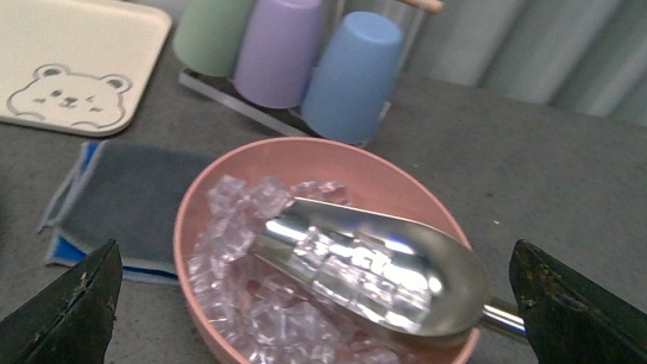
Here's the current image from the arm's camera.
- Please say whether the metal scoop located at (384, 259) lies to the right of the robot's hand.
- yes
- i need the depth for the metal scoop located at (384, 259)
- about 31.2 cm
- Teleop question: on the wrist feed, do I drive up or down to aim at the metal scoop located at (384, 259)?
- down
